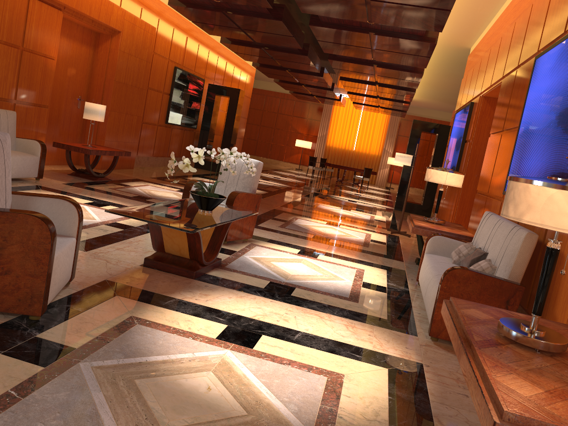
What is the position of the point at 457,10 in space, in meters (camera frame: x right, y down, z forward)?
(3.18, -3.33, 8.97)

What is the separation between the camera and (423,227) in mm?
5504

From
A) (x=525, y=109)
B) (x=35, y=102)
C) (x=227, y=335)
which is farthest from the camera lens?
(x=35, y=102)

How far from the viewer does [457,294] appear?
3542 millimetres

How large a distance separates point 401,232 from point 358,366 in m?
6.14

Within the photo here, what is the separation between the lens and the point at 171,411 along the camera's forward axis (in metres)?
2.13

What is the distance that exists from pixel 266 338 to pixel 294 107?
23.1 m

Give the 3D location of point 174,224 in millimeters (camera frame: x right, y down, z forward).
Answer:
(-799, 230, 3585)

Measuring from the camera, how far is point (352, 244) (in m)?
6.98

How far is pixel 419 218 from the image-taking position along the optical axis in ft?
20.8

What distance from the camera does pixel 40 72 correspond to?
7.86m

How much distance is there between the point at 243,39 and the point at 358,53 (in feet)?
8.46

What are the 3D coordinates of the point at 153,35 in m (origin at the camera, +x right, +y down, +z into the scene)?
(-2.85, -3.45, 10.74)

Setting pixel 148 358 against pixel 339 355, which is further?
pixel 339 355

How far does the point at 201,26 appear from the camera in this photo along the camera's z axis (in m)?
10.3

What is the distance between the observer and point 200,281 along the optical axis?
3.99 m

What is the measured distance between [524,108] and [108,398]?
4719 mm

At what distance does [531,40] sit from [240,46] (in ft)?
24.5

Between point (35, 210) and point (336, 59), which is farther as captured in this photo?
point (336, 59)

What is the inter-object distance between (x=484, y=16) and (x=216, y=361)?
28.2ft

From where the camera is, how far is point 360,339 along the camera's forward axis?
340 cm

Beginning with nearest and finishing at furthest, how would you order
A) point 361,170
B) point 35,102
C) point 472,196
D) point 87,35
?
point 35,102, point 472,196, point 87,35, point 361,170

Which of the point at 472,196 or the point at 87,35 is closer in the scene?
the point at 472,196
